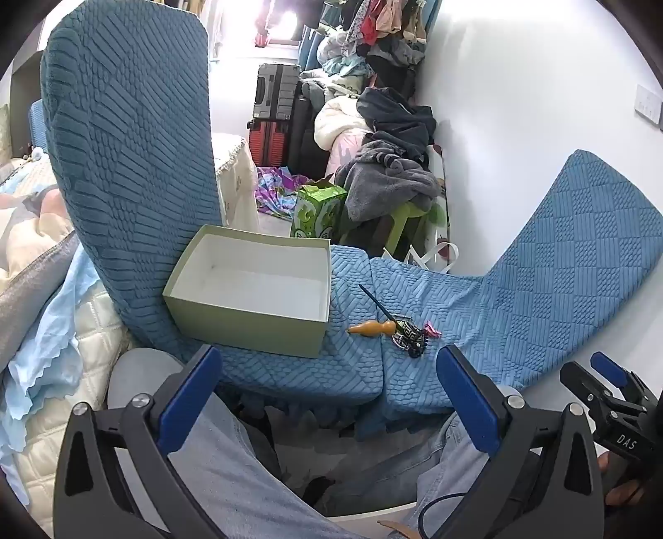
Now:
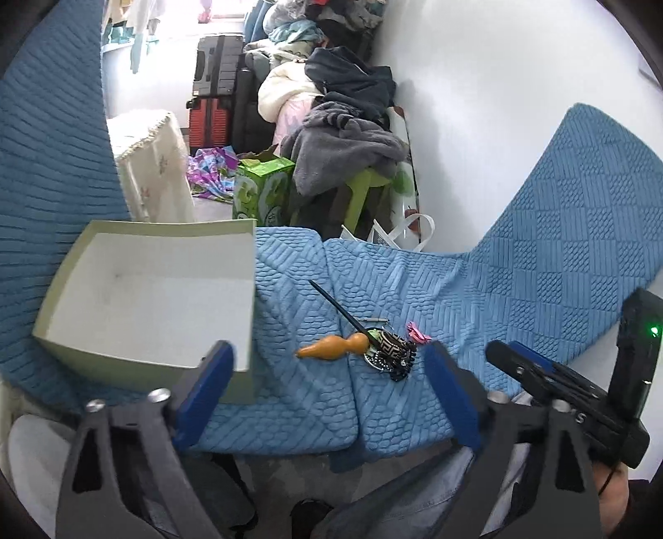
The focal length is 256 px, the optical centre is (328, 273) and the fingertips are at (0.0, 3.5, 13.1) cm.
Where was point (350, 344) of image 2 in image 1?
[384, 327]
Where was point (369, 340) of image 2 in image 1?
[396, 327]
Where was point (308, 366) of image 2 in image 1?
[354, 339]
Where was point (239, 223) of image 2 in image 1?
[317, 241]
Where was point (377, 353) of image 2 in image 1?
[401, 336]
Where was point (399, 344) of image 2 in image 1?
[416, 331]
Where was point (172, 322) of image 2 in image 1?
[261, 303]
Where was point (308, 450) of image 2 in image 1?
[348, 394]
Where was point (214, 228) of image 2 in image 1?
[297, 242]
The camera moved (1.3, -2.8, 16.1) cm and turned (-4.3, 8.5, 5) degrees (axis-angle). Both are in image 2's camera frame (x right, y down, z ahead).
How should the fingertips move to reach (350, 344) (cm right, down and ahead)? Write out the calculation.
Same point in image 1: (384, 327)
Lens distortion: small
Corrected for the turn = (384, 327) rotated by (4.3, -8.5, -5) degrees = (348, 303)
Parallax in y = 303 - 344 = -41 px
Pixels from centre = 303 - 273 = 30 px
Depth = (focal length * move down - pixels from centre * move ahead) / parallax = (256 * (-2.8) - 30 * 16.1) / (-41) = (-716.8 - 483) / (-41) = -1199.8 / (-41) = 29.3 cm
Right of the camera: about 2.6 cm
Down from the camera: about 8.4 cm
From the fingertips = (right, down, depth) - fingertips = (2.6, 8.4, 29.3) - (0.0, 3.5, 13.1) = (2.6, 4.9, 16.2) cm
Between the fingers? no
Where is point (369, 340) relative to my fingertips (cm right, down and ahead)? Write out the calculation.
Same point in image 1: (396, 327)
Lens distortion: small
Corrected for the turn = (396, 327) rotated by (4.3, -8.5, -5) degrees = (359, 302)
Parallax in y = 302 - 340 = -38 px
Pixels from centre = 302 - 273 = 29 px
Depth = (focal length * move down - pixels from centre * move ahead) / parallax = (256 * (-2.8) - 29 * 16.1) / (-38) = (-716.8 - 466.9) / (-38) = -1183.7 / (-38) = 31.2 cm
Right of the camera: about 5.2 cm
Down from the camera: about 8.5 cm
From the fingertips = (right, down, depth) - fingertips = (5.2, 8.5, 31.2) - (0.0, 3.5, 13.1) = (5.2, 5.0, 18.1) cm
Between the fingers? no
